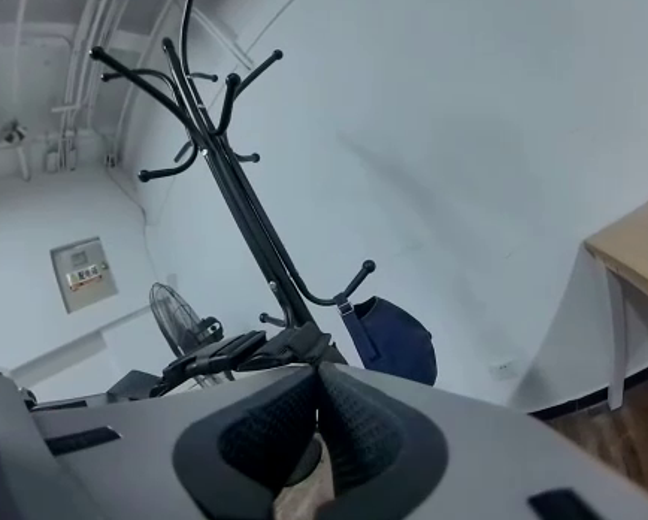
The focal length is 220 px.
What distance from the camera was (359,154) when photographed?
78.9cm

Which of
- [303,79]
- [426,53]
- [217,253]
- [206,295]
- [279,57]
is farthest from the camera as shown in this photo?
[206,295]

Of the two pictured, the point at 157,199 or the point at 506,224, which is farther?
the point at 157,199

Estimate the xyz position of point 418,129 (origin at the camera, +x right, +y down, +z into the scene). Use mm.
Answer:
(322, -436, 666)

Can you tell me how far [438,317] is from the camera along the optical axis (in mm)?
805

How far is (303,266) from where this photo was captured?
3.433 feet

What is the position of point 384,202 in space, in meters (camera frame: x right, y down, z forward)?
(0.220, -0.208, 0.794)

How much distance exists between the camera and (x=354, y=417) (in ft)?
0.26

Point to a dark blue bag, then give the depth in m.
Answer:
(390, 339), 0.319 m

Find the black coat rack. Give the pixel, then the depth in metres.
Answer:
[236, 189], 0.347 metres

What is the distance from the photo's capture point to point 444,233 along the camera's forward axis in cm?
72.2

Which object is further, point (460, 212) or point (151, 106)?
point (151, 106)

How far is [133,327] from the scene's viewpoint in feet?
5.20

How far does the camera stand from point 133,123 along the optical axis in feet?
5.27

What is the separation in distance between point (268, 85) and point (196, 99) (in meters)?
0.74

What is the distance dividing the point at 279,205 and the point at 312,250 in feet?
0.86

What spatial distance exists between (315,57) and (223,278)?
135.5cm

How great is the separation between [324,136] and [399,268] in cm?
59.1

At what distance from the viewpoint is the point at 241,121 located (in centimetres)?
100.2

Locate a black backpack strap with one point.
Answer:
(282,350)
